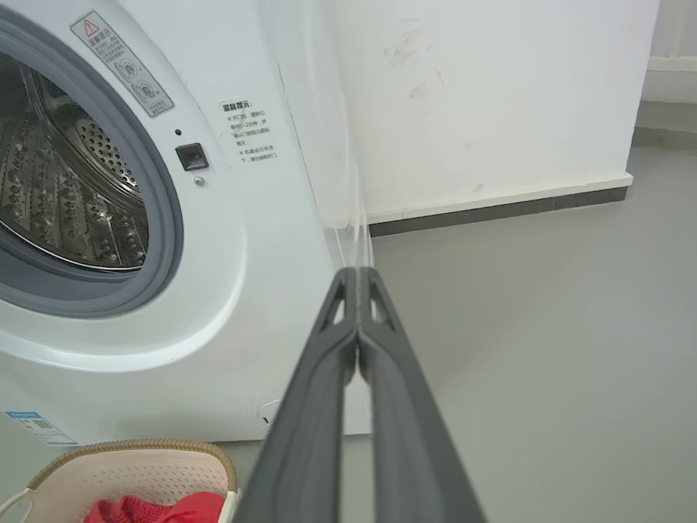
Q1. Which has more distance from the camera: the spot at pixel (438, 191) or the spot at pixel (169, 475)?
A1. the spot at pixel (438, 191)

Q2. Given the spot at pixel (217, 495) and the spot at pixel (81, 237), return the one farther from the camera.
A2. the spot at pixel (81, 237)

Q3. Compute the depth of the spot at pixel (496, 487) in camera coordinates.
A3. roughly 0.481 m

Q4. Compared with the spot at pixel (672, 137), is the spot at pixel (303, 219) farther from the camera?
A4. no

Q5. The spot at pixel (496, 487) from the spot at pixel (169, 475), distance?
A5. roughly 0.453 m

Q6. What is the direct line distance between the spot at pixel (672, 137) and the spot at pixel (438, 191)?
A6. roughly 0.825 m

